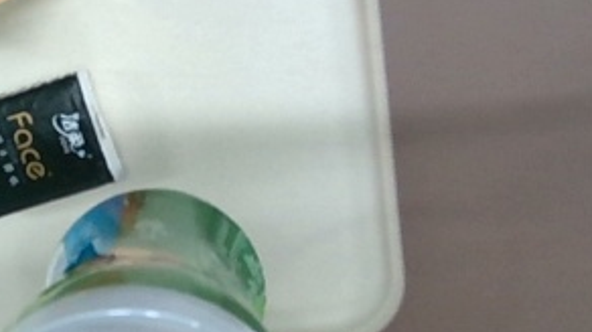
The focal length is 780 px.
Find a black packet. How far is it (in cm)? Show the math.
Position in the image: (35, 146)
Edges: (11, 93), (45, 201)
Span in the image = √((45 - 11)² + (201 - 93)²) = 113 px
Physical span ≈ 5.3 cm
Depth = focal length · physical span / span in the image = 780 · 5.3 / 113 = 36.6 cm
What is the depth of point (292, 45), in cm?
37.2
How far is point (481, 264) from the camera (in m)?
0.39
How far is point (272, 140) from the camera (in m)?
0.38
